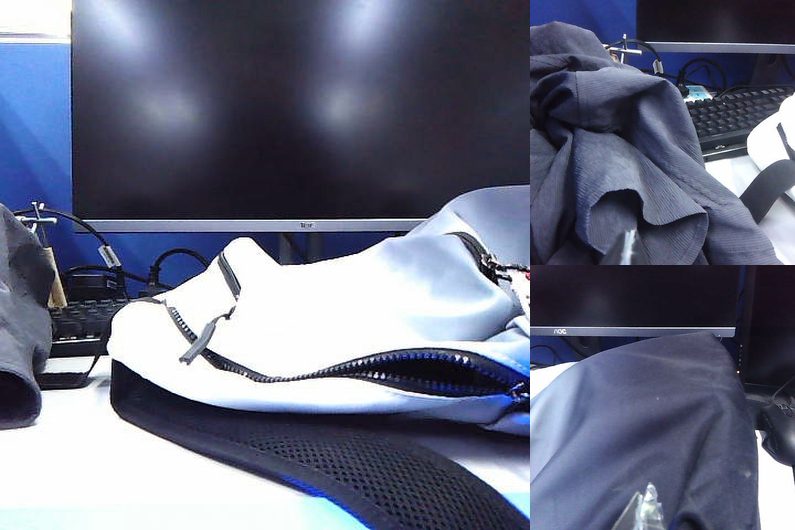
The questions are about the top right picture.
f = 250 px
Question: Give me the range from the camera to the black keyboard at pixel (732,113). Report lengths in inches. Return JSON.
Answer: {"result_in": 16.8}

Question: left or right to line up w/ the black keyboard at pixel (732,113)? Return JSON.
Answer: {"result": "right"}

Question: hmm, the ribbed fabric at pixel (599,160)... left of my hand or right? Return JSON.
Answer: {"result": "left"}

